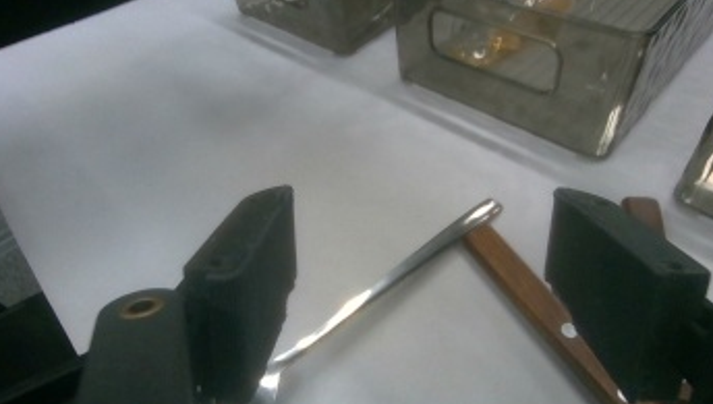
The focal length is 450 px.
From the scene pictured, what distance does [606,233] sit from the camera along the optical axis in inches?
3.10

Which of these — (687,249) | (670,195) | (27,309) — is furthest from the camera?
(27,309)

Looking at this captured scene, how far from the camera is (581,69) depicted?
0.690 feet

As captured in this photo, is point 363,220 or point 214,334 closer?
point 214,334

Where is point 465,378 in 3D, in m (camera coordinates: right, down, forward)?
(0.043, 0.069, 0.175)

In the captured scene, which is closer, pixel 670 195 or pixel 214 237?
pixel 214 237

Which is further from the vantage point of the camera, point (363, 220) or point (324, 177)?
point (324, 177)

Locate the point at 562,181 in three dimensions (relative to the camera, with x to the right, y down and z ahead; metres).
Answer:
(0.110, -0.011, 0.235)

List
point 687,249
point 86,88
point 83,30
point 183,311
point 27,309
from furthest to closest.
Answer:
point 83,30 > point 86,88 > point 27,309 > point 687,249 > point 183,311

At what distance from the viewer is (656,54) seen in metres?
0.208

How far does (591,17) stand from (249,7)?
28.9cm

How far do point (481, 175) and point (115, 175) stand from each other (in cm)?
22.3

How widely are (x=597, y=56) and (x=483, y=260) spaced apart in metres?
0.108

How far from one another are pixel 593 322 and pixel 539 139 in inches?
7.64

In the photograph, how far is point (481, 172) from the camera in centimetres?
24.6

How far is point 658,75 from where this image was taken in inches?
9.20

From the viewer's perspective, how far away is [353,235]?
230 mm

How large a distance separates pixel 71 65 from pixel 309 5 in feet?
0.715

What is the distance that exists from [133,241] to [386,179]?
0.140 metres

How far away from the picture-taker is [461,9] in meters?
0.239

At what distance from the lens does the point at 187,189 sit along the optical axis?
27.0cm

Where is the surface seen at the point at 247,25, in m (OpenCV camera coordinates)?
(-0.097, -0.158, 0.404)

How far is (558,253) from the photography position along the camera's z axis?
96 millimetres
